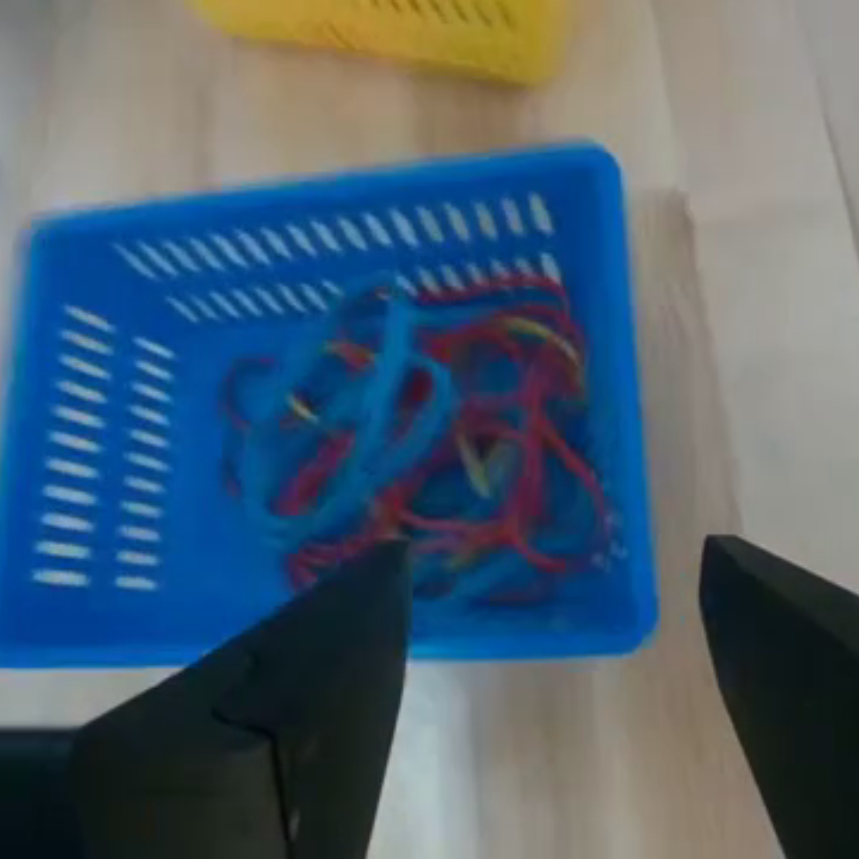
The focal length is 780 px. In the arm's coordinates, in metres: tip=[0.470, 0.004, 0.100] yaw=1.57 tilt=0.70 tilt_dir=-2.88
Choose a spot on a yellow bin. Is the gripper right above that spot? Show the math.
Yellow bin: at (480, 36)
Spot straight below the gripper: (599, 607)
Offset right in the image ≈ -0.029 m
Offset up in the image ≈ 0.169 m
Image right, in the arm's axes = (cos(yaw), sin(yaw)) = (cos(1.57), sin(1.57)) = (0.001, 1.000)
Image up, in the arm's axes = (-sin(yaw), cos(yaw)) = (-1.000, 0.001)
Move = offset right × image right + offset up × image up = -0.029 × (0.001, 1.000) + 0.169 × (-1.000, 0.001) = (-0.169, -0.029) m
Target = tip + move = (0.470, 0.004) + (-0.169, -0.029) = (0.301, -0.025) m
Length of the move = √((-0.169)² + (-0.029)²) = 0.171 m
Lined up (within 0.02 m)? 0.171 ≥ 0.02, so no
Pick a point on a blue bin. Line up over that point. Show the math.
Blue bin: at (180, 285)
Spot straight below the gripper: (599, 607)
Offset right in the image ≈ -0.118 m
Offset up in the image ≈ 0.096 m
Image right, in the arm's axes = (cos(yaw), sin(yaw)) = (cos(1.57), sin(1.57)) = (0.001, 1.000)
Image up, in the arm's axes = (-sin(yaw), cos(yaw)) = (-1.000, 0.001)
Move = offset right × image right + offset up × image up = -0.118 × (0.001, 1.000) + 0.096 × (-1.000, 0.001) = (-0.096, -0.118) m
Target = tip + move = (0.470, 0.004) + (-0.096, -0.118) = (0.374, -0.114) m
Length of the move = √((-0.096)² + (-0.118)²) = 0.152 m
Lined up before moving (within 0.02 m)? 0.152 ≥ 0.02, so no
